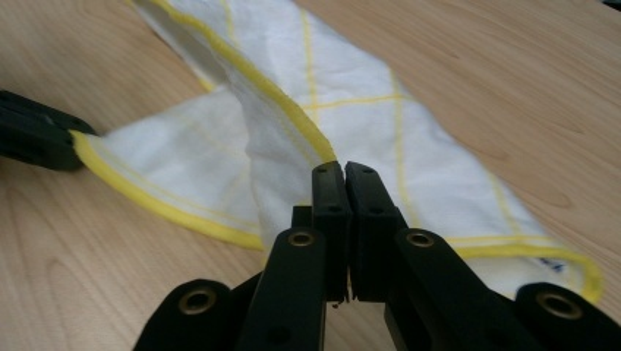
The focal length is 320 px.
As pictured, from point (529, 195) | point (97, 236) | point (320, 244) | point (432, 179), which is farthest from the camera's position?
point (529, 195)

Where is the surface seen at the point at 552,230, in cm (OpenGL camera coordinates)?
(13.4, -3.0, -17.4)

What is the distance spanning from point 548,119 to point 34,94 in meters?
0.336

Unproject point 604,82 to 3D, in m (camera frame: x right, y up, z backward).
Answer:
(0.228, 0.072, -0.245)

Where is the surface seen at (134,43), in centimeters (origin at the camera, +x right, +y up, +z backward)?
(-12.5, 9.4, -22.5)

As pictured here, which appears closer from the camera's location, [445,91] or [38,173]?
[38,173]

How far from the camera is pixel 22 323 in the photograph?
5.12 inches

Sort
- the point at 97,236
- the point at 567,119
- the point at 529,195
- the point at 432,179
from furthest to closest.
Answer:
the point at 567,119 > the point at 529,195 > the point at 97,236 > the point at 432,179

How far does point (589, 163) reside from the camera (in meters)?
0.201

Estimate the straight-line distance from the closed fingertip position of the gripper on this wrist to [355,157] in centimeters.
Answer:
2.6

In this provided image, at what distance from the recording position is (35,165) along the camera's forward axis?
0.553ft

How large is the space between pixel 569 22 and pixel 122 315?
1.317 feet

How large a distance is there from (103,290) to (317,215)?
0.119m

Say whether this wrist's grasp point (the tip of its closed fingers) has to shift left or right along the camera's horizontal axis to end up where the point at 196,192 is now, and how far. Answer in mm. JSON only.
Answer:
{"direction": "left", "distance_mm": 56}

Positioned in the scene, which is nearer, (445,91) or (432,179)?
(432,179)

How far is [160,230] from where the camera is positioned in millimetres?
156

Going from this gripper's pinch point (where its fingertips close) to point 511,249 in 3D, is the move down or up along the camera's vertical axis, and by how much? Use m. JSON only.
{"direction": "down", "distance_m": 0.018}

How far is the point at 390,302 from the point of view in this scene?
78 mm

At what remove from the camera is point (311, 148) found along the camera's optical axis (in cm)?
12.1

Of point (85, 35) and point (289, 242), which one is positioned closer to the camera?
point (289, 242)

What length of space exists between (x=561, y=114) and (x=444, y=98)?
3.33 inches

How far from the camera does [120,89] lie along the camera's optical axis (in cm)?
20.2

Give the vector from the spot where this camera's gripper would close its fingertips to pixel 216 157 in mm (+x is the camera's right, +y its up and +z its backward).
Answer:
(-52, 15, -33)

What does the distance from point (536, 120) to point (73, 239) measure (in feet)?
0.935

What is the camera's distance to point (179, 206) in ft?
0.467

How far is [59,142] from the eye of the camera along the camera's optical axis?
149 millimetres

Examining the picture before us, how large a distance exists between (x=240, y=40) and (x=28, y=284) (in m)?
0.160
